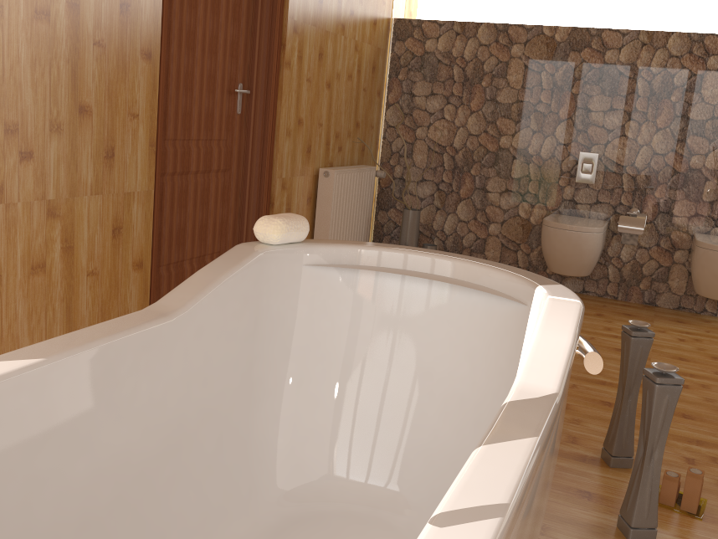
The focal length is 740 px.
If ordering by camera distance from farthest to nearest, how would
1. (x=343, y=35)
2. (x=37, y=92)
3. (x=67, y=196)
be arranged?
1. (x=343, y=35)
2. (x=67, y=196)
3. (x=37, y=92)

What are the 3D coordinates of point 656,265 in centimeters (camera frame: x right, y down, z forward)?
(190, -2, 471)

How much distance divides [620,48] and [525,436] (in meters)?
4.07

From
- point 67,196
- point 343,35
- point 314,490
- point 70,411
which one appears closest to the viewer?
point 70,411

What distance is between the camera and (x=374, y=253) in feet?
6.65

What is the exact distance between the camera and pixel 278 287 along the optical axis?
192cm

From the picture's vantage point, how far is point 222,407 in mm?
1763

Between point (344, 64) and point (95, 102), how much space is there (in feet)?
7.11

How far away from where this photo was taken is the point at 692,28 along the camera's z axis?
4.41 metres

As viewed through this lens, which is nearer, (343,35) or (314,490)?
(314,490)

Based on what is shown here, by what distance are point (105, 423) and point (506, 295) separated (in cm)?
97

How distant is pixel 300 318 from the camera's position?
1.98 m

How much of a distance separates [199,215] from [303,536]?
2.17 m

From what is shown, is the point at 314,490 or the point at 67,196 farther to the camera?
the point at 67,196

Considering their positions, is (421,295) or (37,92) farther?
(37,92)

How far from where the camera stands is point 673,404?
1.91 m

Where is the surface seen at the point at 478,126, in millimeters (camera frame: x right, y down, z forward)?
(810, -969, 5003)

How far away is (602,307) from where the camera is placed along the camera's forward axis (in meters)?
4.61

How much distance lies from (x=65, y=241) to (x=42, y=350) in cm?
145

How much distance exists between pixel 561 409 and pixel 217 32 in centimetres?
277

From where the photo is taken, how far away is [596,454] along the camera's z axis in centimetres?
249

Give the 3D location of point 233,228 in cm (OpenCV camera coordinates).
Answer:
(-67, -22, 396)

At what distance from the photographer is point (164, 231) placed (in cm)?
341
